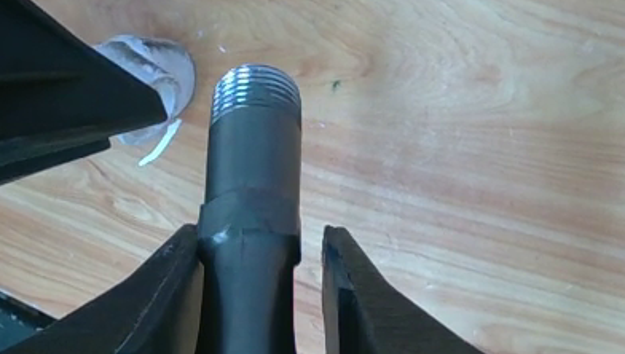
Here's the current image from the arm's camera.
Q1. Where along the depth axis is the surface at (569, 311), counting from the camera? A rough figure will do.
A1. around 10 inches

Q2. Let me check the distance from the surface at (582, 271) to the surface at (200, 276). A rough figure will do.
A2. around 7 inches

Q3. how far is it the surface at (569, 311) to the surface at (246, 214)
A rough figure will do.
A3. around 7 inches

Q4. Who's closer to the camera, the surface at (200, 276) or the surface at (161, 330)?
A4. the surface at (161, 330)

Q5. In this picture, how far from the camera is the surface at (582, 271)? A rough figure will do.
A5. around 10 inches

Q6. Going by depth from the camera, is the surface at (459, 53) the nearer one relative to the surface at (246, 214)? True or false?
A6. false

Q7. Tell me how far into the scene the surface at (495, 329) sits, measured from the camera. A rough figure will do.
A7. around 10 inches

